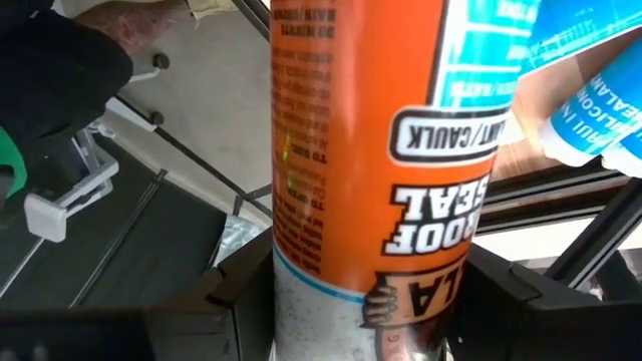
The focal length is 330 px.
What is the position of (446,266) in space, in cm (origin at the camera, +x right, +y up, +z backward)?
(2.4, -1.7, -6.5)

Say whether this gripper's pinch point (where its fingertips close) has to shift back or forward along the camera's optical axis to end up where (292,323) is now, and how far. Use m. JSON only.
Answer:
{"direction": "back", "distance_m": 0.035}

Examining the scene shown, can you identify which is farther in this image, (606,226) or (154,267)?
(154,267)

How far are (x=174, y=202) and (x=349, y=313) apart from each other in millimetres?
2066

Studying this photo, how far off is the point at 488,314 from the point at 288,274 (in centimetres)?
4.3

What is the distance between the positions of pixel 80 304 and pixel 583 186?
1979mm

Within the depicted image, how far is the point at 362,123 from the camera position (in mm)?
52

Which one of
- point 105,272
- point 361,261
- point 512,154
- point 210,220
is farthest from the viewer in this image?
point 210,220

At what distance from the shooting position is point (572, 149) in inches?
9.55

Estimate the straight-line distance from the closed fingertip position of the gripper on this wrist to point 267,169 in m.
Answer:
1.727

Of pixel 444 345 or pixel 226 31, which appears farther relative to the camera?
pixel 226 31

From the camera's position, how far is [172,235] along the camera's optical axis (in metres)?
1.889

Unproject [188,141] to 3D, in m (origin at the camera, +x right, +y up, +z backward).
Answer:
(-0.750, 0.207, -1.747)

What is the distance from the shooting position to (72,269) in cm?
152.5

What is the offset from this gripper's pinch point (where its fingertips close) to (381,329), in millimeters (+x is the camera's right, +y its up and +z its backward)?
(1, -12, 43)

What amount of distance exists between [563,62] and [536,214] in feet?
0.567

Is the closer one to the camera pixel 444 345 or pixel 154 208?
pixel 444 345

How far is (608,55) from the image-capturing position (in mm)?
236

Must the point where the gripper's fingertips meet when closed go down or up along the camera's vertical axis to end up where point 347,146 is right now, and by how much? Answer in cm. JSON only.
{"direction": "up", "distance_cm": 2.4}

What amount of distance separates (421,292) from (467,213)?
1.8cm

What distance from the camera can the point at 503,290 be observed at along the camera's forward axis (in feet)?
0.205

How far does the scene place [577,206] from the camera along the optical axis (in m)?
0.326

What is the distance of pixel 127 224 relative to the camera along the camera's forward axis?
1.719 metres

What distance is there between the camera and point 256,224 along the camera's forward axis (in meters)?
2.166

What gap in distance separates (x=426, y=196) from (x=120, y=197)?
2024mm

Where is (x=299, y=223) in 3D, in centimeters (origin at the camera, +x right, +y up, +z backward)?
(-0.5, -0.9, -6.4)

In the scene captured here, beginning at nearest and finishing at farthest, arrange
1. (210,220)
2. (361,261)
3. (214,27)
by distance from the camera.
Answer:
(361,261) → (214,27) → (210,220)
